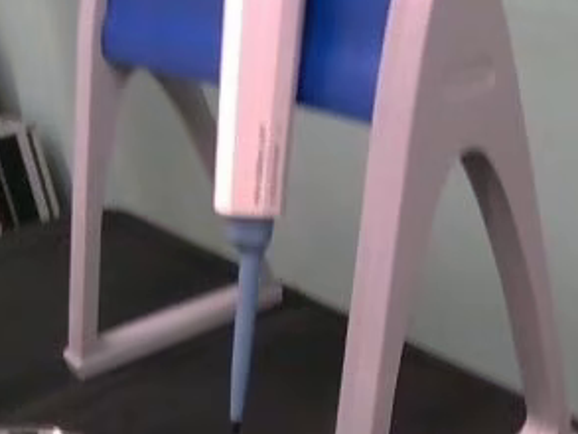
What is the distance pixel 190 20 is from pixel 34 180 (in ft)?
4.541

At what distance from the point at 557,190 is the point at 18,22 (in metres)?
1.255

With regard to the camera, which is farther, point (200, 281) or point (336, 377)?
point (200, 281)

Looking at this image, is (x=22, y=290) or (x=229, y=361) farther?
(x=22, y=290)

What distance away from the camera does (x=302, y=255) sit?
107.3 centimetres

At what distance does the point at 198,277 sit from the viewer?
0.676 metres

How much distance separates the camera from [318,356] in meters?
0.530

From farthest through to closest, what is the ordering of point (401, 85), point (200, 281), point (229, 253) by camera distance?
point (229, 253) → point (200, 281) → point (401, 85)

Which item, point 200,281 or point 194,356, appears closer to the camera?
point 194,356

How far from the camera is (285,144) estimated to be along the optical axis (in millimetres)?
332

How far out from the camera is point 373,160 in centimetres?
28.7

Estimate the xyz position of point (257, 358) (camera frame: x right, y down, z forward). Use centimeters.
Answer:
(-2.1, 9.7, 53.8)

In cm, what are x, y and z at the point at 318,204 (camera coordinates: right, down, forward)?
(4.0, -1.5, 100.6)

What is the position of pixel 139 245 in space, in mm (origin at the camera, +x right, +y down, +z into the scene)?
(-137, 28, 755)

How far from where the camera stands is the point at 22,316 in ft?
2.105

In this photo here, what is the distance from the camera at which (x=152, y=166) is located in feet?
4.623

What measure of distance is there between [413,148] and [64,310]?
440 mm

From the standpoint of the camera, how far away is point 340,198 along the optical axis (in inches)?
38.05

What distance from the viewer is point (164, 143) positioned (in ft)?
4.416

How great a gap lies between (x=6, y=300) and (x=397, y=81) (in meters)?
0.493

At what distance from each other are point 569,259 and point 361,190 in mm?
276

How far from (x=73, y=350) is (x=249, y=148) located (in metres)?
0.279

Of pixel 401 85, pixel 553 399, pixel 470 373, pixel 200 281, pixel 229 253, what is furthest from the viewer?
pixel 229 253
